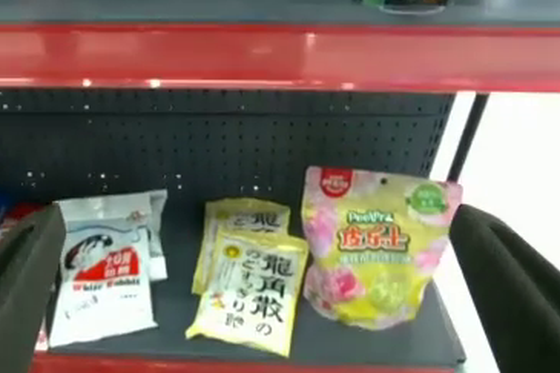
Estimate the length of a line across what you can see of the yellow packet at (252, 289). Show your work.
Physical size ~ 11.9 cm
Opposite edges: (209, 281), (296, 298)
Apparent size = sqrt((296 - 209)**2 + (298 - 281)**2) = 89 px
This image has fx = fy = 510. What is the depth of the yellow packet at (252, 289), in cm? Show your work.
Depth = focal length * physical size / apparent size = 510 * 11.9 / 89 = 68.2 cm
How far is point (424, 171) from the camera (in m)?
0.767
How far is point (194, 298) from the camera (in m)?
0.696
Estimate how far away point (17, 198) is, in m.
0.852
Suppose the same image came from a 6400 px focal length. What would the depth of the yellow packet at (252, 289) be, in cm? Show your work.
Depth = focal length * physical size / apparent size = 6400 * 11.9 / 89 = 855.7 cm
